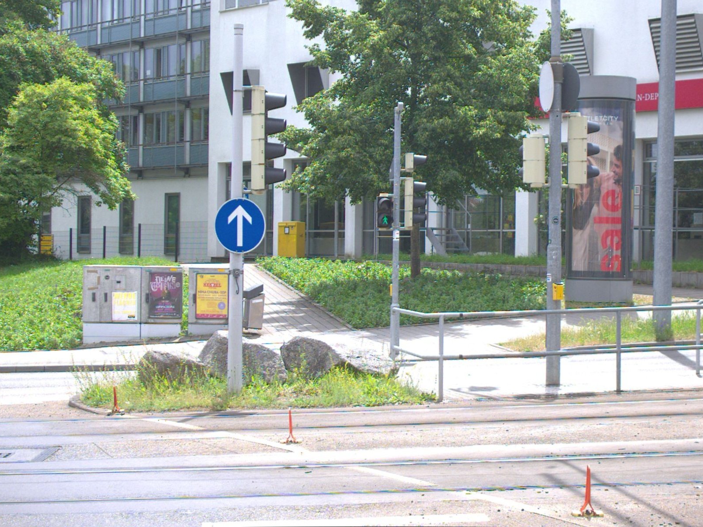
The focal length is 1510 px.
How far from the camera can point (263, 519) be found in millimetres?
9283

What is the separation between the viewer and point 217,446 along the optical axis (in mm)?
12964

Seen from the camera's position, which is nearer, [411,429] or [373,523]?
[373,523]

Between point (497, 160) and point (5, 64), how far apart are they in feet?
67.7

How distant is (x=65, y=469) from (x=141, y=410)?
411cm

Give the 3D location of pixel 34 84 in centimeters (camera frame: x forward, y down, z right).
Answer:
(5142, -605, -1081)

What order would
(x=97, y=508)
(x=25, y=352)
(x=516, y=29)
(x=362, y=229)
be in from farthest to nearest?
(x=362, y=229), (x=516, y=29), (x=25, y=352), (x=97, y=508)

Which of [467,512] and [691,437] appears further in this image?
[691,437]

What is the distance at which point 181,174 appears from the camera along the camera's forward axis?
69.8m

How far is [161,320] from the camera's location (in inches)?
1154

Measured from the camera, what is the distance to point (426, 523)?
8817 millimetres

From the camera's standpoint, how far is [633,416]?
14.5m

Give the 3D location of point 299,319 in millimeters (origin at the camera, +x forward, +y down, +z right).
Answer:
(31814, 1185, -1098)

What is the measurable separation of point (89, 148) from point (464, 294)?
20.2m

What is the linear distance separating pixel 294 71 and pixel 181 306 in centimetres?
2390

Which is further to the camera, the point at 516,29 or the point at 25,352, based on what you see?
the point at 516,29

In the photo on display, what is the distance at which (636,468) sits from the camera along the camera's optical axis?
11155 mm

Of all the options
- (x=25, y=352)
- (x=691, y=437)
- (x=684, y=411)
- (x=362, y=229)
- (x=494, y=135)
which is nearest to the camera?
(x=691, y=437)

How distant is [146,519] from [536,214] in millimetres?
35261

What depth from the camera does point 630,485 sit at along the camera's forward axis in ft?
33.8

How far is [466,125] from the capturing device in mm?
32214

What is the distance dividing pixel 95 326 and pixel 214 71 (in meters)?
38.8

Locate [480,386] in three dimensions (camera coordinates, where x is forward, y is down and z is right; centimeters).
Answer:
(2006, 163, 172)
